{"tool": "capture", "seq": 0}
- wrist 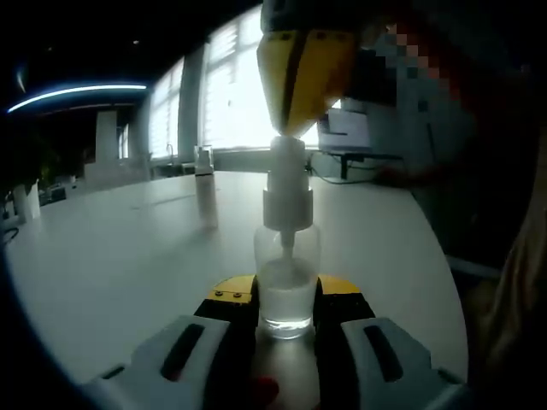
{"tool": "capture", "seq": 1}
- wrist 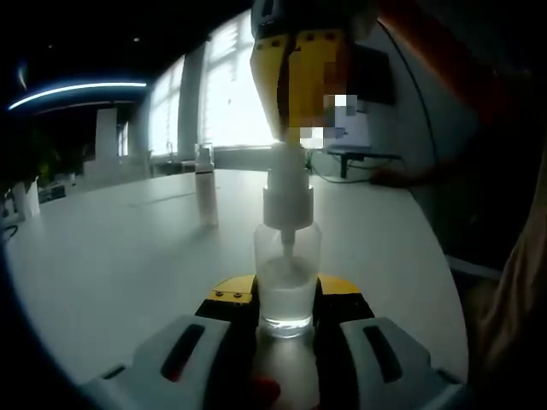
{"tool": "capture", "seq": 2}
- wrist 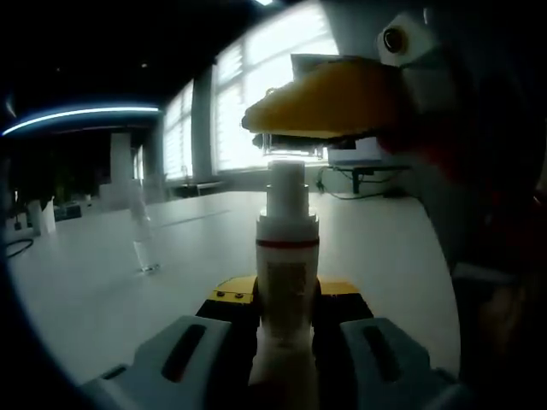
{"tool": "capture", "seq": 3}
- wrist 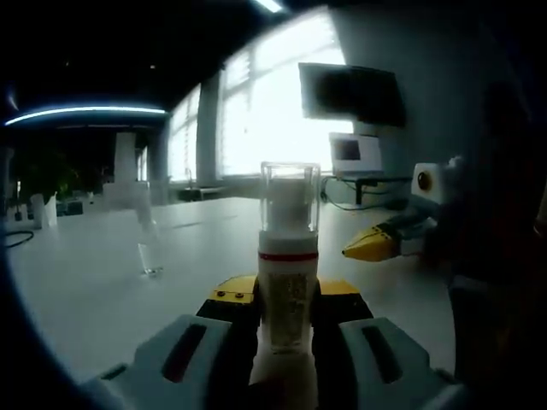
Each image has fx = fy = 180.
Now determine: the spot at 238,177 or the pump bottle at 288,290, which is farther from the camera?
the spot at 238,177
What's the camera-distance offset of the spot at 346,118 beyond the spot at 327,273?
653 mm
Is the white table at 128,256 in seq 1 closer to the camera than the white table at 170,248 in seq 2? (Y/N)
Y
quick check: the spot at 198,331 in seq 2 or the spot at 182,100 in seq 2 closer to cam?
the spot at 198,331 in seq 2
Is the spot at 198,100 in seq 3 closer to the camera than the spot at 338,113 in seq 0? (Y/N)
N
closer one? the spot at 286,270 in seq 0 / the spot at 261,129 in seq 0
the spot at 286,270 in seq 0
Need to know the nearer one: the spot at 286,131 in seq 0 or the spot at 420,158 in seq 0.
the spot at 286,131 in seq 0
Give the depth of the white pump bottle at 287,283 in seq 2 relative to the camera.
76 mm
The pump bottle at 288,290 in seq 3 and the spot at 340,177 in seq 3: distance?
847 mm
